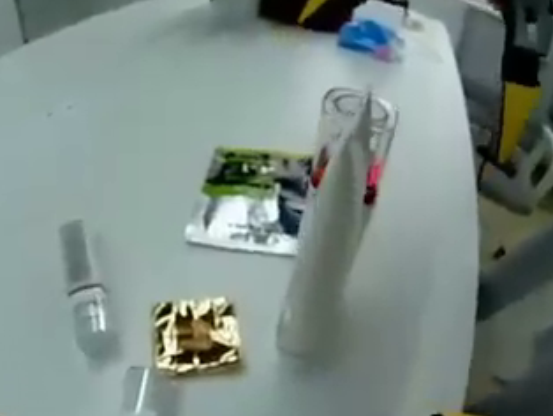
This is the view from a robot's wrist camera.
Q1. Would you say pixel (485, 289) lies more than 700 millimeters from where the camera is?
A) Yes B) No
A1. B

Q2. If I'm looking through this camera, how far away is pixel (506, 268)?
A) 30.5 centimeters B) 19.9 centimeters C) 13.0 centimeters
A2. A

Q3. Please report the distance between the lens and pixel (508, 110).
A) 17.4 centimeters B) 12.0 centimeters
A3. A

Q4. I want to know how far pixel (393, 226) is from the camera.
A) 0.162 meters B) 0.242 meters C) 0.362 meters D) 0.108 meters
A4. C

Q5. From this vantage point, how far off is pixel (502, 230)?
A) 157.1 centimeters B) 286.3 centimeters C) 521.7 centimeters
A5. A

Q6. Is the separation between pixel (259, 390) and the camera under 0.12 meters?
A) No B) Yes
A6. A

